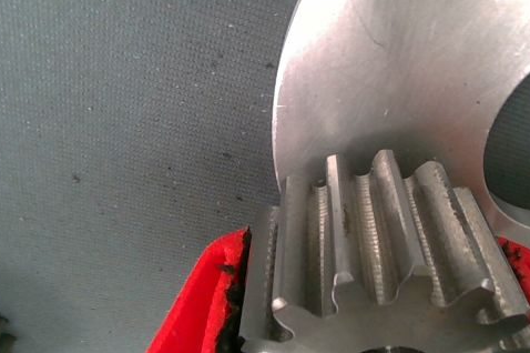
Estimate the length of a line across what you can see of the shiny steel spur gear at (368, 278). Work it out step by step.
Actual size ≈ 4.4 cm
Edge pixels: (248, 280), (515, 277)
Size in pixels = √((515 − 248)² + (280 − 277)²) = 267 px
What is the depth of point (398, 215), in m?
0.071
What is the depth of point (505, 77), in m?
0.086
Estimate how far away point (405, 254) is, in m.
0.064
